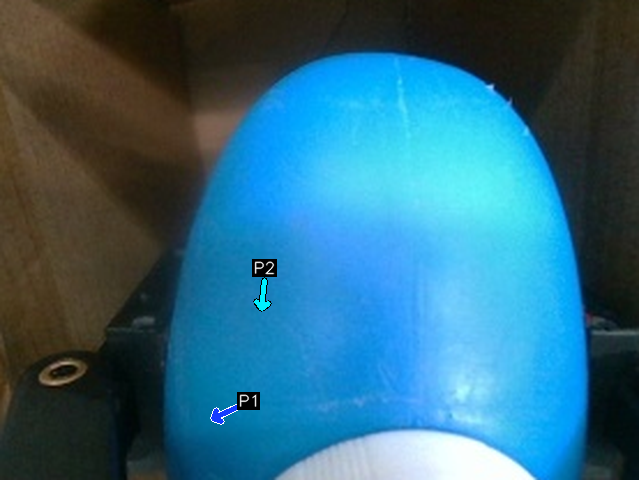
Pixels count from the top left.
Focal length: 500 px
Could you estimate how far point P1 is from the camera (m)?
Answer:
0.065
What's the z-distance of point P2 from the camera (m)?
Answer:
0.066
